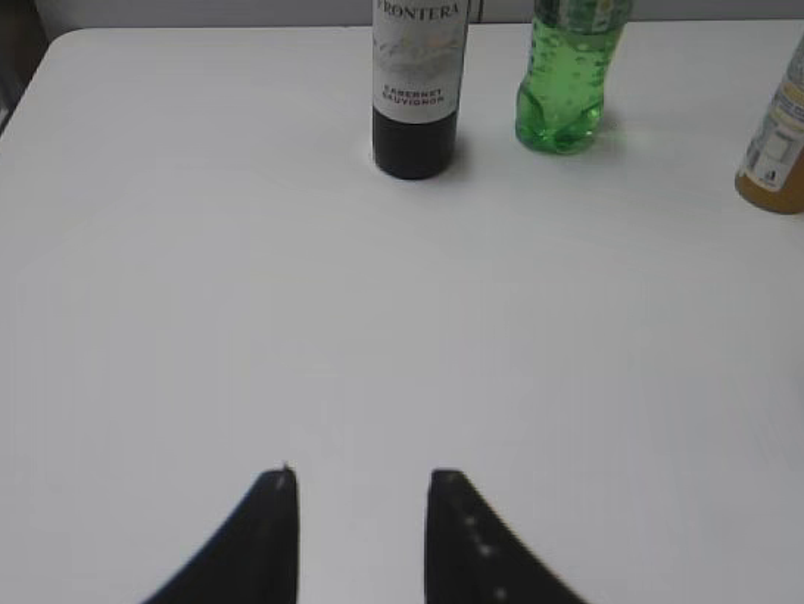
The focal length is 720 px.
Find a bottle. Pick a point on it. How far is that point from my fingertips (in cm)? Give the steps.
Where the fingertips would meet: at (362, 528), depth ≈ 12.0 cm
Bottle: at (575, 33), depth ≈ 50.8 cm
Ahead = object depth - fingertip depth = 50.8 - 12.0 = 38.8 cm
Right of the fingertips ≈ 15.6 cm
Down from the fingertips ≈ -24.1 cm
Total distance = √(ahead² + right² + down²) = √(38.8² + 15.6² + (-24.1)²) = 48.3 cm
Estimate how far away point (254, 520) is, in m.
0.10
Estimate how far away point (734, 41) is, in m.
0.67
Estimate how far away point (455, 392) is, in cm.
43.0
